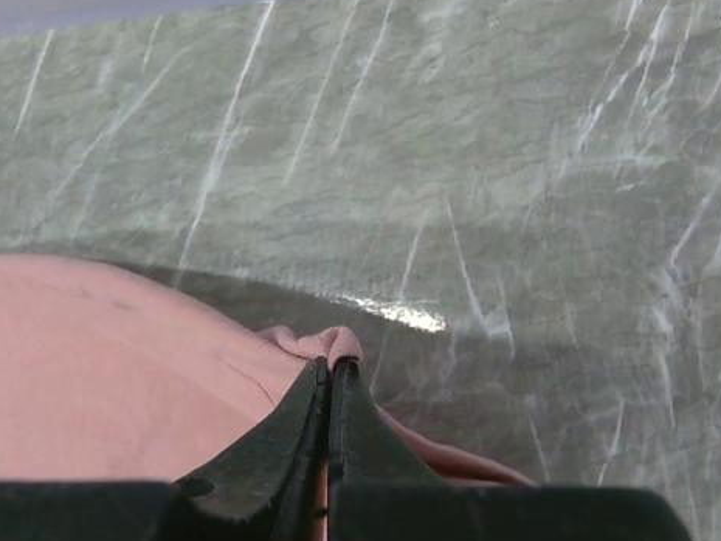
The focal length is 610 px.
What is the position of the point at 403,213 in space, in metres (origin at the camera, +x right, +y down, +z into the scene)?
(0.018, -0.024, 0.255)

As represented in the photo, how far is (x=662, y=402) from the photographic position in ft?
0.687

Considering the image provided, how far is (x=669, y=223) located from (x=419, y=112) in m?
0.106

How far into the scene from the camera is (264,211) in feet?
0.929

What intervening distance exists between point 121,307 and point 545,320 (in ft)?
0.668

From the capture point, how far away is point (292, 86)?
0.931 ft

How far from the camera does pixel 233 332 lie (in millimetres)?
272

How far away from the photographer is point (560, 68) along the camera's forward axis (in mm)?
235

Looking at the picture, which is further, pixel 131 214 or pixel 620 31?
pixel 131 214

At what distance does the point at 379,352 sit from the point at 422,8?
14.6 cm

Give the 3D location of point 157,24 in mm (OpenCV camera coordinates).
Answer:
(-106, -128, 321)

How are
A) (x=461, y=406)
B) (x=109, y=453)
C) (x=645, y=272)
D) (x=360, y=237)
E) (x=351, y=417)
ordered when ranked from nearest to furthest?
1. (x=351, y=417)
2. (x=645, y=272)
3. (x=461, y=406)
4. (x=360, y=237)
5. (x=109, y=453)

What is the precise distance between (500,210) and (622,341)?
0.067 meters

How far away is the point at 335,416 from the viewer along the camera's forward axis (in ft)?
0.349

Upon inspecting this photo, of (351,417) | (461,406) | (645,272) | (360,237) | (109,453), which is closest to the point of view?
(351,417)

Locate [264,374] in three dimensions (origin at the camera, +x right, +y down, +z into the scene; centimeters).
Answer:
(-4.1, 4.5, 26.1)

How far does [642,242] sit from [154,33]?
0.259 metres

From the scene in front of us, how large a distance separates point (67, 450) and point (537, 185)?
271 millimetres

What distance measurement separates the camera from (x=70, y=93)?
0.343 metres

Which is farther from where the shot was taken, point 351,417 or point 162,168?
point 162,168

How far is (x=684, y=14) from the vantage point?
22.0 cm

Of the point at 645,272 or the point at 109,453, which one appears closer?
the point at 645,272

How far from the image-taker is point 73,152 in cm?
33.8
